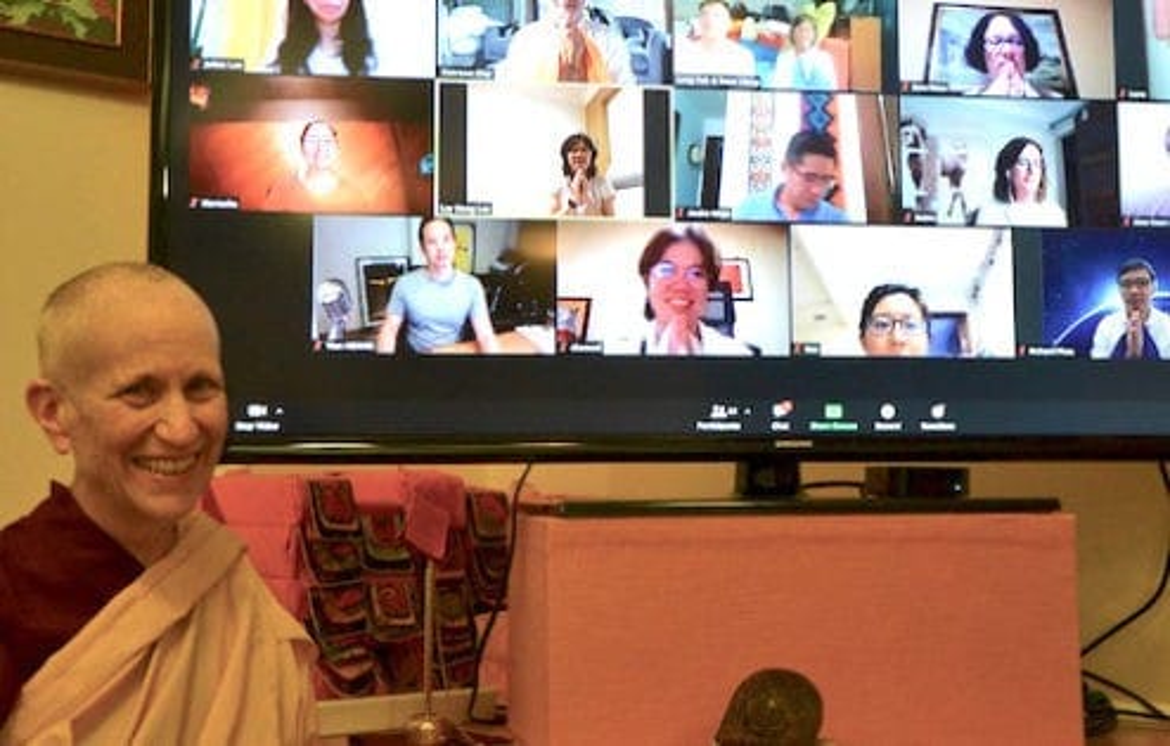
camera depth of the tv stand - 2.02 m.
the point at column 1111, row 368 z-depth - 2.07 m.
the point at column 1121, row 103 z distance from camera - 2.10 m.
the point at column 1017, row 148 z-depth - 2.07 m.
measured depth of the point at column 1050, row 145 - 2.08 m.
